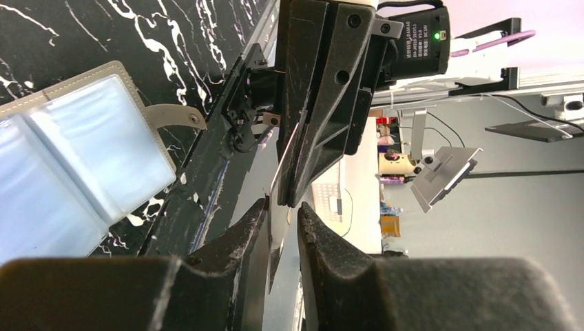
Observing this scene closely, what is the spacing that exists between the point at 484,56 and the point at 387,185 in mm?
2758

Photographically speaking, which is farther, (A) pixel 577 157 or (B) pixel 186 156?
(A) pixel 577 157

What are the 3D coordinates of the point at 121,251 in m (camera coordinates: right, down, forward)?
(-0.137, 0.069, 0.244)

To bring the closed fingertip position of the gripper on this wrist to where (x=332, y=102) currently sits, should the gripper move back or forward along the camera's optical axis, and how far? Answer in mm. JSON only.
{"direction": "forward", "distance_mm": 26}

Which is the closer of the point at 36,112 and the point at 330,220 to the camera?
the point at 36,112

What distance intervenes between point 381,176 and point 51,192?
296.8cm

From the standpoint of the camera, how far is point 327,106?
175 mm

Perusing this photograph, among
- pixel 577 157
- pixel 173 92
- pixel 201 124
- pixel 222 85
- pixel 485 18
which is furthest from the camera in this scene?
pixel 577 157

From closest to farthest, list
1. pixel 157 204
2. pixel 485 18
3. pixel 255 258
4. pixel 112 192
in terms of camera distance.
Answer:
1. pixel 255 258
2. pixel 112 192
3. pixel 157 204
4. pixel 485 18

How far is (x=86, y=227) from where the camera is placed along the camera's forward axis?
0.196 meters

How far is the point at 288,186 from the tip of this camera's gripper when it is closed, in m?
0.021

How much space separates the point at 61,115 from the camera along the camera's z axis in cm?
18.6

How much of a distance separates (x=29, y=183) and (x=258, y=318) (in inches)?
6.28

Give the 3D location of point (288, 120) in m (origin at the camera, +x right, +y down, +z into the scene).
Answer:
(0.001, -0.028, 0.175)

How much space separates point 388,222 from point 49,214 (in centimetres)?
270.1

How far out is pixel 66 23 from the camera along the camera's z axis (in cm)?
20.9

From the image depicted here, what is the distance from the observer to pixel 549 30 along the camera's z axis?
1.945 feet

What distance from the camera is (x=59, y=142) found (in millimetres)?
187

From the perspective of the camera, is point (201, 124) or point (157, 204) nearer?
point (201, 124)

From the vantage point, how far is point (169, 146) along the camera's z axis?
306 mm

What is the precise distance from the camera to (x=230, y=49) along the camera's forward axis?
0.448 meters

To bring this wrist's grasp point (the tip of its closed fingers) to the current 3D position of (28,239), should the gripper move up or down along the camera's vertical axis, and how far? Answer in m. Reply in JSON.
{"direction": "down", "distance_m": 0.023}

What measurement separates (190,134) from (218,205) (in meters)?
0.102

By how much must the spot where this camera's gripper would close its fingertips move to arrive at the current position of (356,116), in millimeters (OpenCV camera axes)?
(52, -54, 63)

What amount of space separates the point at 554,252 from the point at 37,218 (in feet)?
11.352

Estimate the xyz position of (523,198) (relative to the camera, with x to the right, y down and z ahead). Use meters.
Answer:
(2.201, 0.278, 2.736)

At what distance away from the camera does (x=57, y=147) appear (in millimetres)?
186
